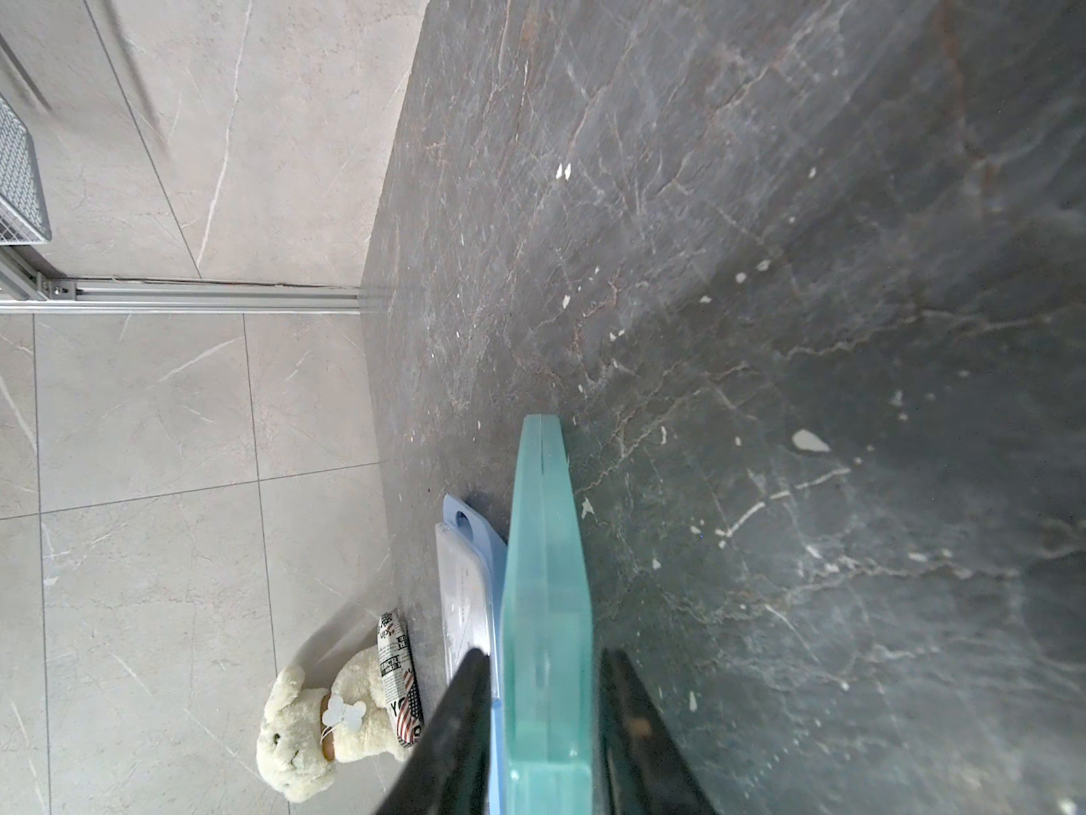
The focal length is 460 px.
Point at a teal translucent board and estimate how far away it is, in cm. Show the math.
Position in the image: (553, 751)
Edges: (501, 615), (590, 614)
Span in the image = √((590 − 501)² + (615 − 614)²) = 89 px
Physical span ≈ 1.7 cm
Distance from the camera = focal length × physical span ÷ span in the image = 460 × 1.7 ÷ 89 = 8.8 cm
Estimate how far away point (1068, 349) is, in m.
0.078
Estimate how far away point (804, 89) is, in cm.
11.2
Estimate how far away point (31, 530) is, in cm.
60.3
